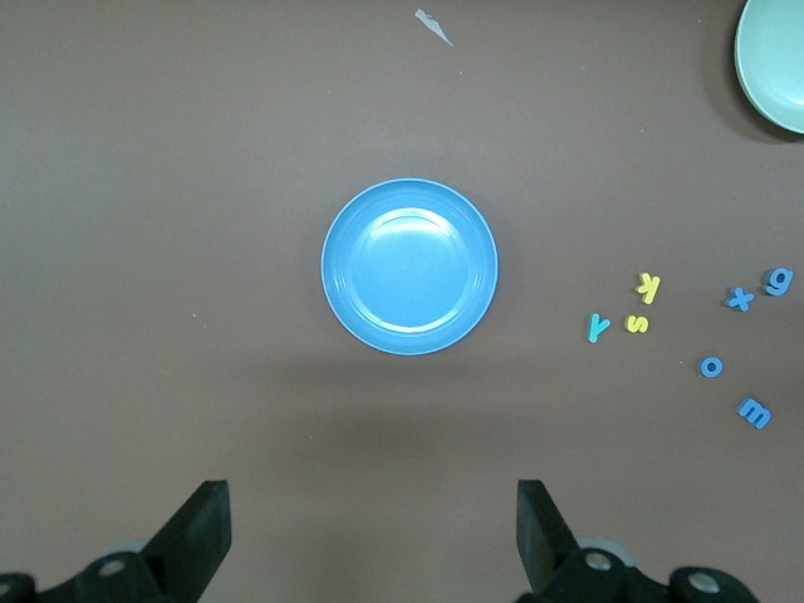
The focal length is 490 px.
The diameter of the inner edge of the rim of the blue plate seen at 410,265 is 18.5 cm.
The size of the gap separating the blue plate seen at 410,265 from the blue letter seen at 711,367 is 26.9 cm.
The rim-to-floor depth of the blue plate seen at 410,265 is 1.5 cm.
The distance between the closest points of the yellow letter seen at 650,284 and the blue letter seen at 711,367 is 9.6 cm.
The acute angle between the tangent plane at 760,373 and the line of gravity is 90°.
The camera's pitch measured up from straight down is 6°.
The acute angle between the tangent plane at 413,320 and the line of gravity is 86°.
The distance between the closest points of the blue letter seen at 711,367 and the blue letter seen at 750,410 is 4.9 cm.
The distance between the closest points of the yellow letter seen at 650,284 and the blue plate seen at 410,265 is 17.0 cm.
